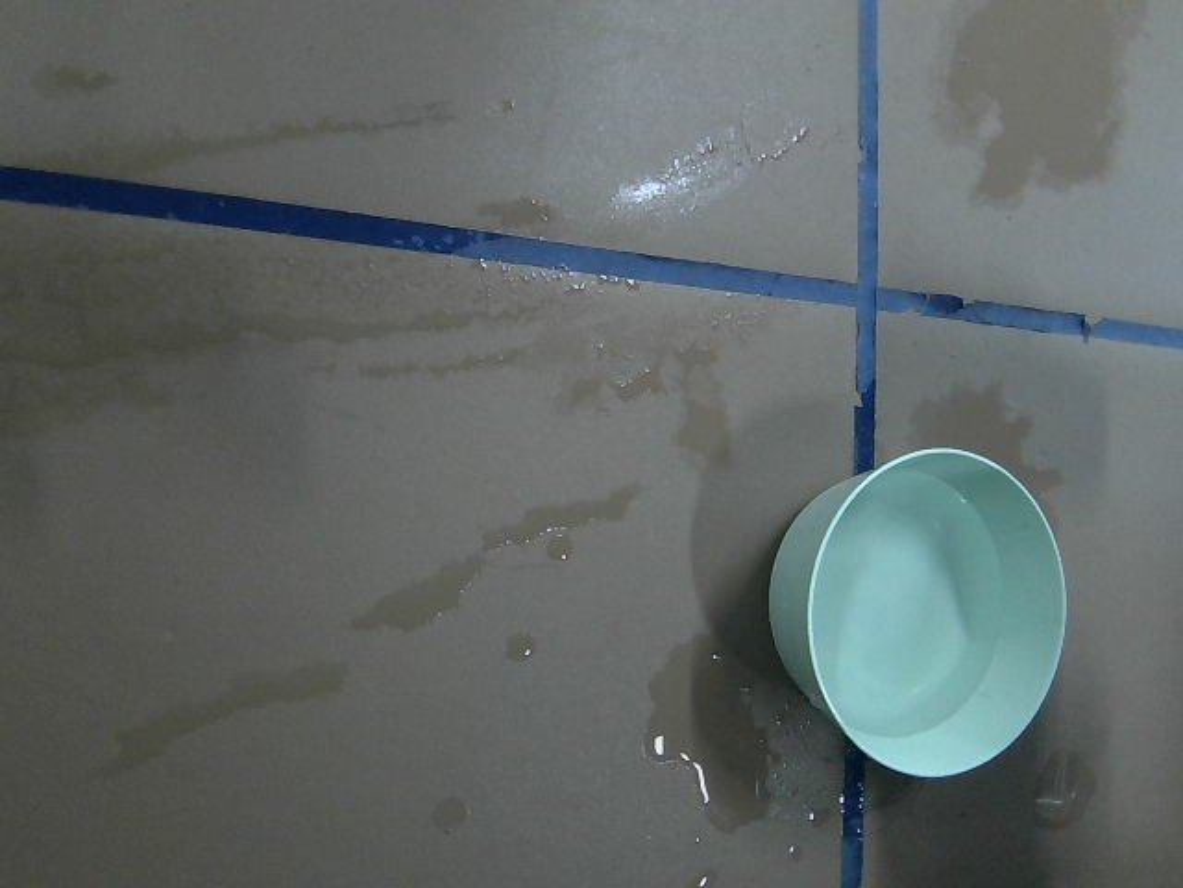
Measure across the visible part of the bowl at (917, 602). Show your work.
True size ≈ 12.2 cm
Edges: (818, 495), (1035, 712)
Size in the image = √((1035 − 818)² + (712 − 495)²) = 307 px
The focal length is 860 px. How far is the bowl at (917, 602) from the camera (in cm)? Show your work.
Distance from the camera = focal length × true size / size in the image = 860 × 12.2 / 307 = 34.2 cm
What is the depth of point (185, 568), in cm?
26.7
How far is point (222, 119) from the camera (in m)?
0.274
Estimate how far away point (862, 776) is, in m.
0.353
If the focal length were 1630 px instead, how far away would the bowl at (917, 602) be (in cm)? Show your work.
Distance from the camera = focal length × true size / size in the image = 1630 × 12.2 / 307 = 64.8 cm
